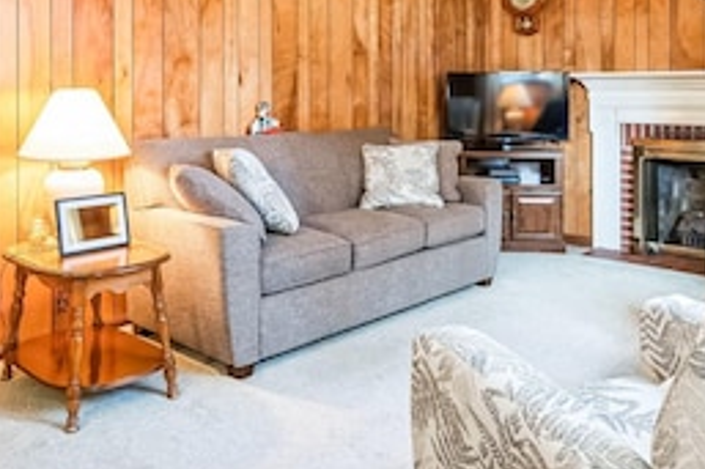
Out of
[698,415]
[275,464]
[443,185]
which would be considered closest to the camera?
[698,415]

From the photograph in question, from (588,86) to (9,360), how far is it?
4.13m

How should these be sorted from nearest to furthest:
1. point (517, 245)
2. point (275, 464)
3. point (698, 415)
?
point (698, 415) < point (275, 464) < point (517, 245)

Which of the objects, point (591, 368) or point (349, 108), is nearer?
point (591, 368)

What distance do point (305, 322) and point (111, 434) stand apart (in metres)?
0.94

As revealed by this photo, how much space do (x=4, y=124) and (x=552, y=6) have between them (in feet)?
13.1

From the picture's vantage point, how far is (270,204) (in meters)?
3.38

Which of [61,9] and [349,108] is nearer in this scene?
[61,9]

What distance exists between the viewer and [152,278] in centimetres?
280

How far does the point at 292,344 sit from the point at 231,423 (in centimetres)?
60

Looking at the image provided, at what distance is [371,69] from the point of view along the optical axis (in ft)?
16.2

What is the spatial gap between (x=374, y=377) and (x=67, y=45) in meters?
2.10

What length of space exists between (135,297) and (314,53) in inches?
76.5

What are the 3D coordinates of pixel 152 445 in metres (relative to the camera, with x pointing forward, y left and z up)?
(2.57, 0.67, -0.67)

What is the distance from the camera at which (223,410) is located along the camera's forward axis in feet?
9.27

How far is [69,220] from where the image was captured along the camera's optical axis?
2.84 meters

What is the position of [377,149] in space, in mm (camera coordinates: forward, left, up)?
(4289, -153, 545)

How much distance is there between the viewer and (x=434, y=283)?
3.95 m

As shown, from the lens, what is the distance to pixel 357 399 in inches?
114

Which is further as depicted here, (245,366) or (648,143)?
(648,143)

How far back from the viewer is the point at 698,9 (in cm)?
459

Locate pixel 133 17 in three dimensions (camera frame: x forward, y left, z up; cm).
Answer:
(354, 114, 114)

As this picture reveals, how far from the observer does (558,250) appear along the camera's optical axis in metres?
5.20
